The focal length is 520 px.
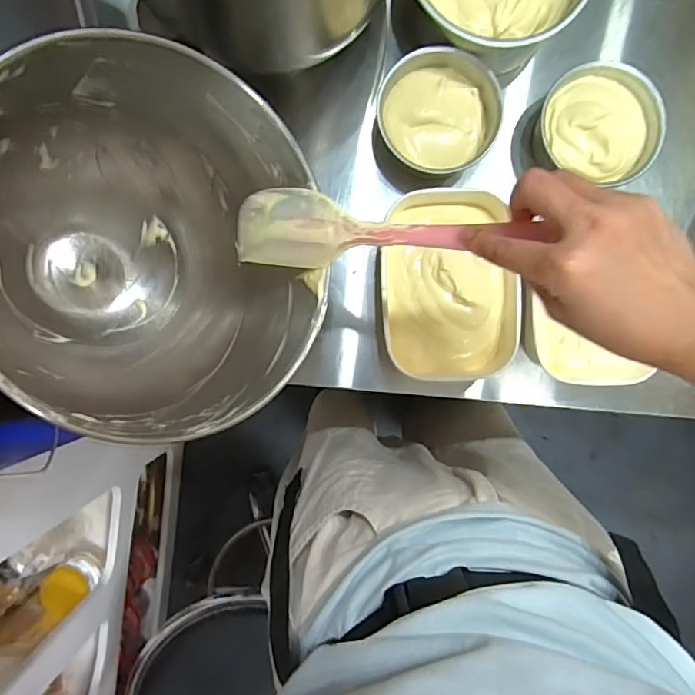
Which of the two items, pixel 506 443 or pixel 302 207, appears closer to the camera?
pixel 302 207

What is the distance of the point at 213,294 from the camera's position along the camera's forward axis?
0.476 meters

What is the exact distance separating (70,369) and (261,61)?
0.298 metres

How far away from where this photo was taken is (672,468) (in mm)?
1397

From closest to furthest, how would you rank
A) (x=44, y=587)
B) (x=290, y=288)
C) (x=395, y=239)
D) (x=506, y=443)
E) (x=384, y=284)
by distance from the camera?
1. (x=395, y=239)
2. (x=290, y=288)
3. (x=384, y=284)
4. (x=506, y=443)
5. (x=44, y=587)

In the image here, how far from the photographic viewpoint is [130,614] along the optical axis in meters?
1.160

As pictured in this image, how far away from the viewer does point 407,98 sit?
1.551 feet

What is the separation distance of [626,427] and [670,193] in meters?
1.044

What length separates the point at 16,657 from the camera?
706 mm

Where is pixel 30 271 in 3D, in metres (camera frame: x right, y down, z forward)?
(-0.261, -0.062, 0.427)

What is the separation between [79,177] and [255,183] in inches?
5.91

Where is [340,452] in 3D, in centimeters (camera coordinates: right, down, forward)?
(-0.7, 11.3, 55.8)

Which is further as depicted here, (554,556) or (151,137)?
(151,137)

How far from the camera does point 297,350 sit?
0.363 m

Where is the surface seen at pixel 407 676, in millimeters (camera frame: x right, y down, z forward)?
(26, 146, 230)

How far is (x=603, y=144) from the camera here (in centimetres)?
46.5

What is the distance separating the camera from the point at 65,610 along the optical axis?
82.9 centimetres

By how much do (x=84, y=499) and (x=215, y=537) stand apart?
2.153ft

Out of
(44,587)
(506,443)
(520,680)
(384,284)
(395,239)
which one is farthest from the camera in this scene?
(44,587)

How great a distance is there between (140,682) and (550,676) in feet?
2.502

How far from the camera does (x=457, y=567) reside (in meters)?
0.342

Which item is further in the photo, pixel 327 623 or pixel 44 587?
pixel 44 587

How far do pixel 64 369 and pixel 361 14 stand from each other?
37.0cm
